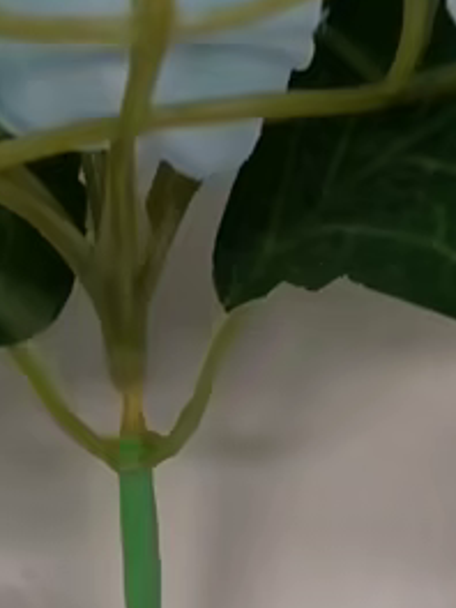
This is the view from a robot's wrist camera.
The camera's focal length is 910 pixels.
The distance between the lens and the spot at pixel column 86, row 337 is 12.2 cm.
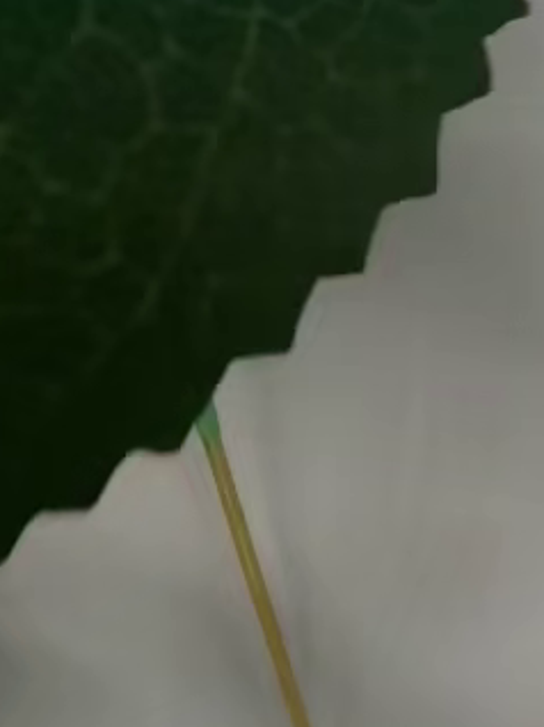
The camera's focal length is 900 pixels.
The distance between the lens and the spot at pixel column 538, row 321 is 13.9 cm.
